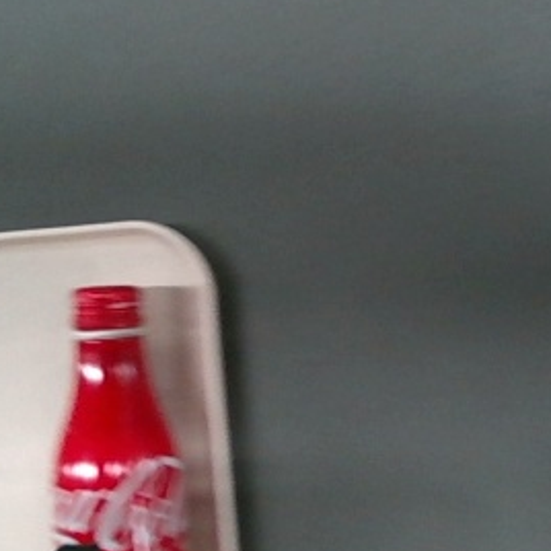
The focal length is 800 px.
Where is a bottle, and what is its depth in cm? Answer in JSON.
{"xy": [118, 461], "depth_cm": 31.0}
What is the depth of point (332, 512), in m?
0.352
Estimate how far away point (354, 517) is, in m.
0.351
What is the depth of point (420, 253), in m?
0.346
